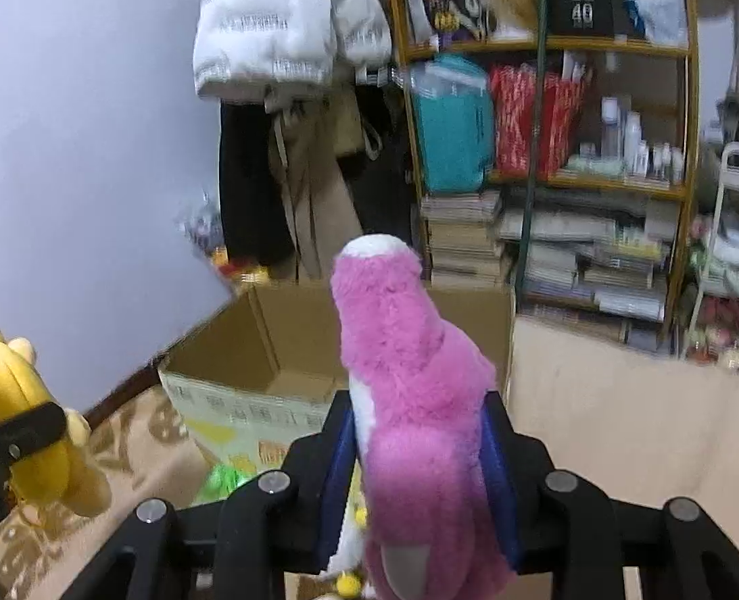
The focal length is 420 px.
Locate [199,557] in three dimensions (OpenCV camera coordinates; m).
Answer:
(-0.035, 0.049, 0.065)

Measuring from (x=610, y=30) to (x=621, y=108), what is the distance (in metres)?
0.206

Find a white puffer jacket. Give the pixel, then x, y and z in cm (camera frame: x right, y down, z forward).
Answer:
[278, 11], at (-19.3, -55.0, 65.0)

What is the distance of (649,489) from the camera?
0.238 meters

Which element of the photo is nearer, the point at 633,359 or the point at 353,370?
the point at 353,370

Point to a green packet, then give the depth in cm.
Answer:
(224, 480), 29.0 cm

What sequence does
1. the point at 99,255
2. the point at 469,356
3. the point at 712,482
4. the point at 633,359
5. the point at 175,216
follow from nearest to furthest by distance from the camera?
1. the point at 469,356
2. the point at 712,482
3. the point at 633,359
4. the point at 99,255
5. the point at 175,216

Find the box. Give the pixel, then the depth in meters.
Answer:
[257,348], 0.407 meters

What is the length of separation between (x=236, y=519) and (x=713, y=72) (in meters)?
1.256

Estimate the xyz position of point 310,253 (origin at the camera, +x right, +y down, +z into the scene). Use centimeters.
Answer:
(-17.0, -13.1, 117.6)

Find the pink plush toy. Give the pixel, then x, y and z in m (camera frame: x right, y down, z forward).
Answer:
(413,403), at (0.010, 0.025, 0.100)

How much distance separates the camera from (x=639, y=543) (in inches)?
2.20

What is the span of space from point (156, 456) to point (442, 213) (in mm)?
864

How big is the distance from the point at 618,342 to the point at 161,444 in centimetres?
101.9

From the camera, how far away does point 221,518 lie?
0.215 ft

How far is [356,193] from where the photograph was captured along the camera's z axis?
3.711 ft

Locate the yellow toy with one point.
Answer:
(0,391)

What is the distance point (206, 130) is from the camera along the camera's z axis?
1.135m

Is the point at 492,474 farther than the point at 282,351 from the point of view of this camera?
No

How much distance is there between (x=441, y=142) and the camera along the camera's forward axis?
0.910m

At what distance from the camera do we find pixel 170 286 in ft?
3.863

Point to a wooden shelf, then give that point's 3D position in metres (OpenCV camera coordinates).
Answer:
[555,173], at (0.424, -0.295, 0.864)

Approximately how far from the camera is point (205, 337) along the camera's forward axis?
0.335 m
